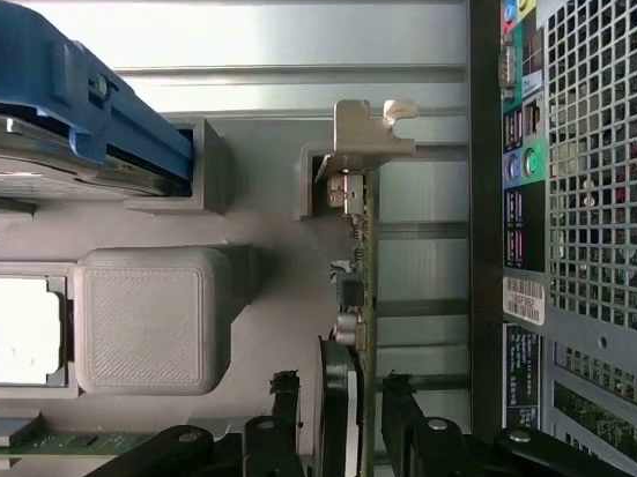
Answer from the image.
Seen from the camera, the silver bracket at <364, 134> lies at a depth of 10.8 centimetres.
From the silver bracket at <364, 134> to the grey printed tray at <147, 323> it is 6.4 centimetres.
Between the gpu at <340, 435> and the grey printed tray at <147, 323>, the greater distance from the camera belongs to the gpu.
The depth of the point at <395, 250> is 23.5 centimetres.
In camera coordinates, the point at <548, 94> has a depth of 17.7 centimetres.
